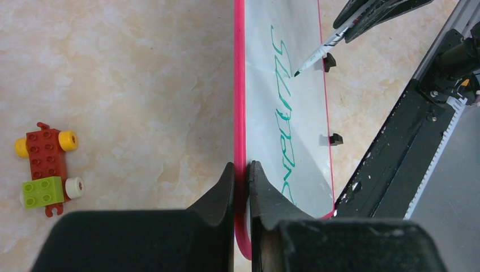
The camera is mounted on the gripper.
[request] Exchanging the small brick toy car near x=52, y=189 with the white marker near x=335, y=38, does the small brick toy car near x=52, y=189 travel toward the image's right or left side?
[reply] right
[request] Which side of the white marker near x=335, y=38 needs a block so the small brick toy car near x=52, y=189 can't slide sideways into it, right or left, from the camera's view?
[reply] left
